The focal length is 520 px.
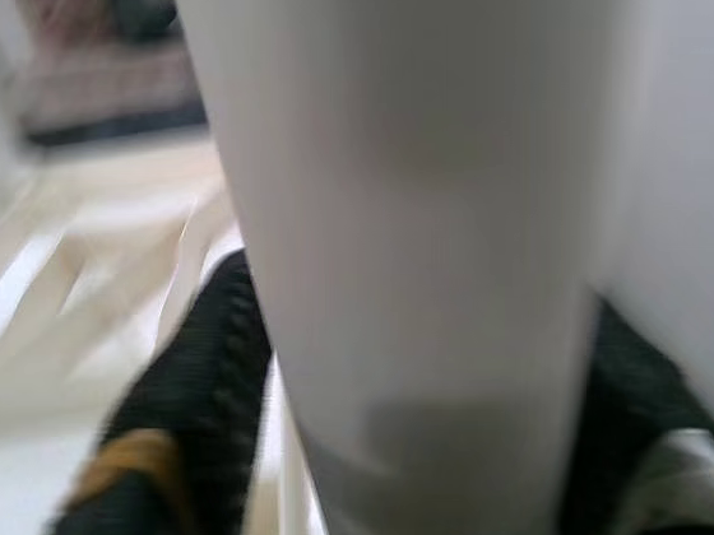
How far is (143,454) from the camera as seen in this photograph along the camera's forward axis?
6.5 centimetres

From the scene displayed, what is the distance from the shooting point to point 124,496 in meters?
0.062

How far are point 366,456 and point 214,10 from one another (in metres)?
0.053

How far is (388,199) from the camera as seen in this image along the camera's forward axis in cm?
5.7

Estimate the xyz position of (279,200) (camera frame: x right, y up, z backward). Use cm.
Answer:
(-1.0, 0.8, -6.3)

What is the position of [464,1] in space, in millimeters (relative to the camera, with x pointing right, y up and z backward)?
(10, 26, -50)

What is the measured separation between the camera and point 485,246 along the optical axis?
6.0 cm

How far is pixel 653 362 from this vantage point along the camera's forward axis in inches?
2.57

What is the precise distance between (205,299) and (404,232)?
0.114ft

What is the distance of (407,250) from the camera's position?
2.38 inches

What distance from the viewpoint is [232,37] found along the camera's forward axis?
0.054 metres

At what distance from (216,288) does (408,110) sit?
4.3 centimetres

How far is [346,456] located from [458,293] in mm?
25

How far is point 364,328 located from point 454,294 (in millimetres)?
11

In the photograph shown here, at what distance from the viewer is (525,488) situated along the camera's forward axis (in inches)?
2.43

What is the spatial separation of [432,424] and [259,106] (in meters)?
0.041

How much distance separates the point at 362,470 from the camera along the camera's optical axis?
2.55 inches

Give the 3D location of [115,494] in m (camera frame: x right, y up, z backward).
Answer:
(-0.029, -0.027, -0.062)
